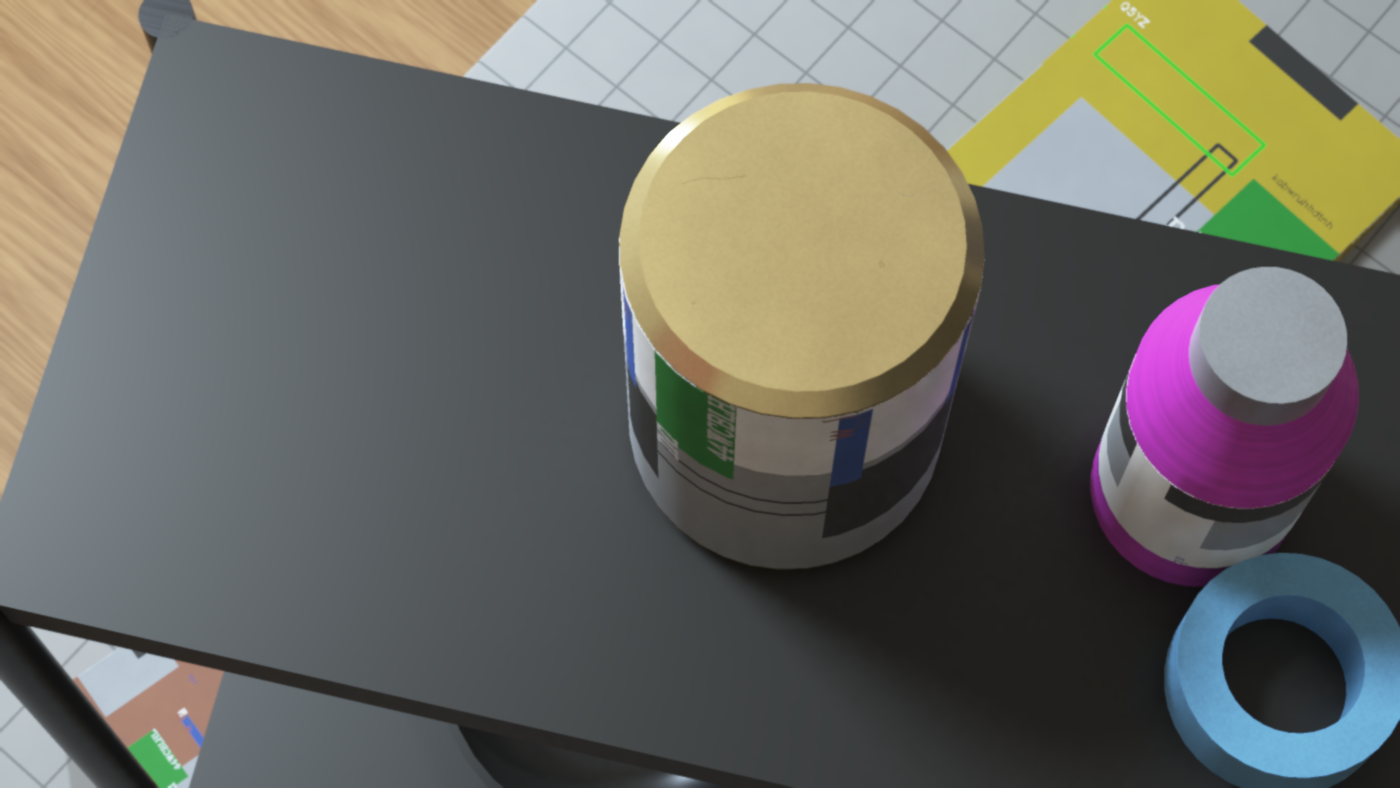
Q1. What's the camera depth reading for the point at (x=291, y=445)?
[A] 66.1 cm [B] 42.6 cm
A1. [A]

Q2. Which one's nearer, the bottle located at (x=1225, y=425) or the point at (x=161, y=660)?
[A] the point at (x=161, y=660) [B] the bottle located at (x=1225, y=425)
A2. [B]

Q3. What's the distance from my viewpoint to the can located at (x=795, y=320)?
[A] 84.2 cm [B] 55.4 cm
A3. [B]

